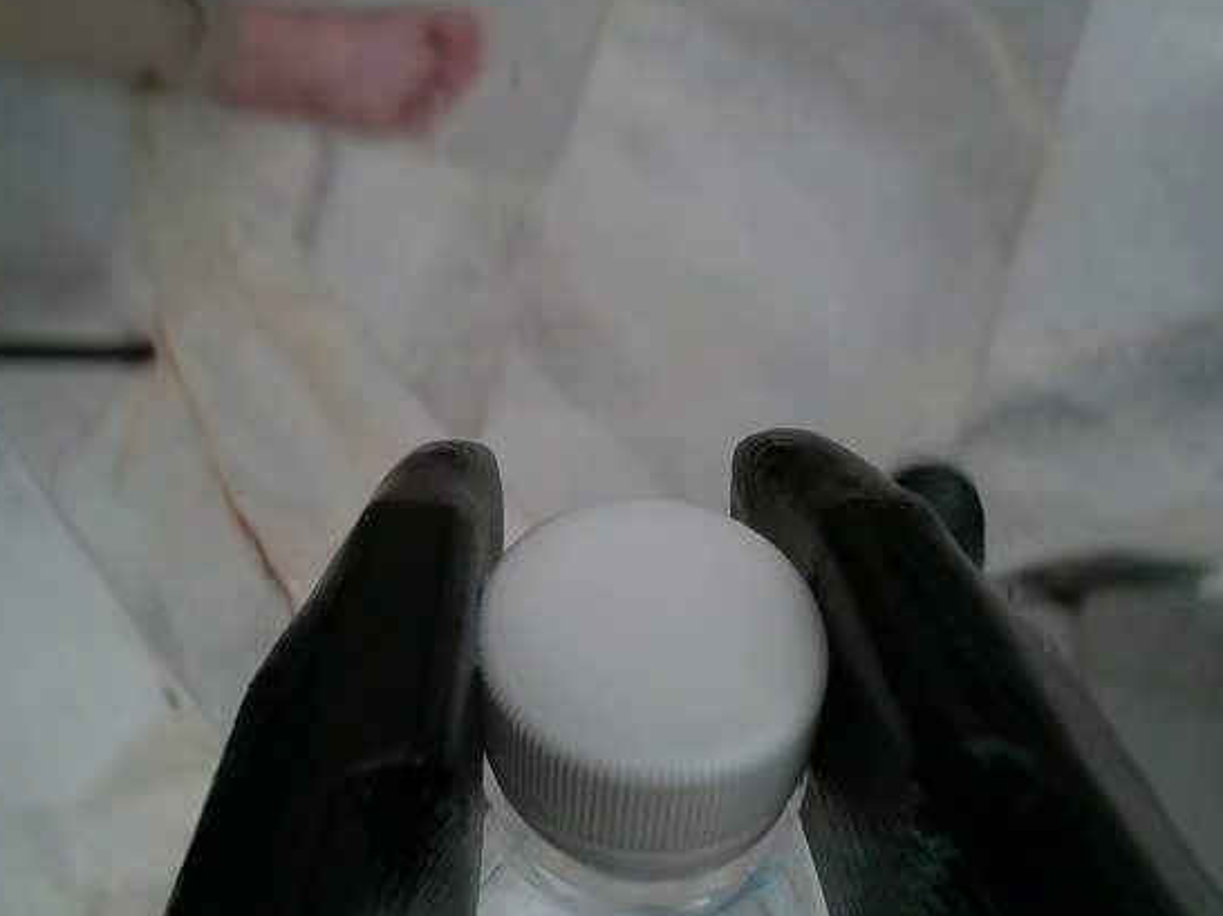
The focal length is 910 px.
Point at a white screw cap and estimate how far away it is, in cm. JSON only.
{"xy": [648, 686], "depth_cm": 6.6}
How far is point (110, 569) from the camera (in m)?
0.81
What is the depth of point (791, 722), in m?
0.07
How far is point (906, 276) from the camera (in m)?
0.64
